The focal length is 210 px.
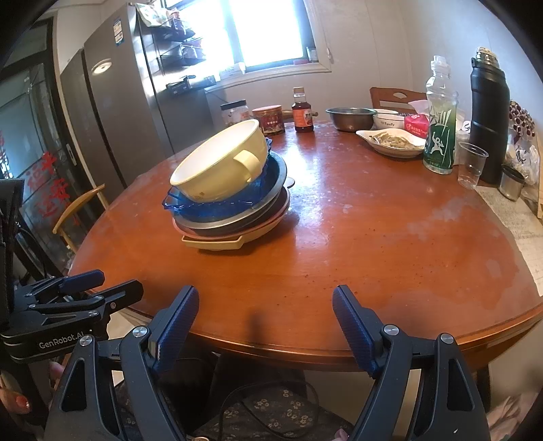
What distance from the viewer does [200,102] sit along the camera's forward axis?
1.232 meters

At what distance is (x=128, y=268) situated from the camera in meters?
0.250

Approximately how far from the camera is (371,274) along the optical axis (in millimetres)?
177

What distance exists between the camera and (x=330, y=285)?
179 millimetres

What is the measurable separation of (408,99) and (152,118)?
1.488 metres

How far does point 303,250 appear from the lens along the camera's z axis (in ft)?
0.724

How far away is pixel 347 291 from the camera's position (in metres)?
0.104

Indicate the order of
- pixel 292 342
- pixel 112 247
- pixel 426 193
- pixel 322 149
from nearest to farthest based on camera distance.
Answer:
pixel 292 342 < pixel 426 193 < pixel 112 247 < pixel 322 149

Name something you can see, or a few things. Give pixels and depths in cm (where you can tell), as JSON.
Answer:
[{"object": "plastic cup", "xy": [472, 165]}, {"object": "steel bowl", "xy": [351, 119], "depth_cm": 51.4}, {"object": "green bottle", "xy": [439, 122]}, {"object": "black flask", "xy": [489, 115]}]

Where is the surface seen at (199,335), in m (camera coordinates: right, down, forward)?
(-0.061, 0.093, 0.163)

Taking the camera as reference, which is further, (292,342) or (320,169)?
(320,169)

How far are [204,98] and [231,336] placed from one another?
160.5 centimetres

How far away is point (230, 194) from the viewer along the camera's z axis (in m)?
0.194

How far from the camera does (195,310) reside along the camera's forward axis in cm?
10.5

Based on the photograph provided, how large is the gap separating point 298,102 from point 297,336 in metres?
0.641

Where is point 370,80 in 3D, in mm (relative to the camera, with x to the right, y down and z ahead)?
(710, -1044, 1039)

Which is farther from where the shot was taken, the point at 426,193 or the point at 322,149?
the point at 322,149

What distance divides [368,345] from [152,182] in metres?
0.617
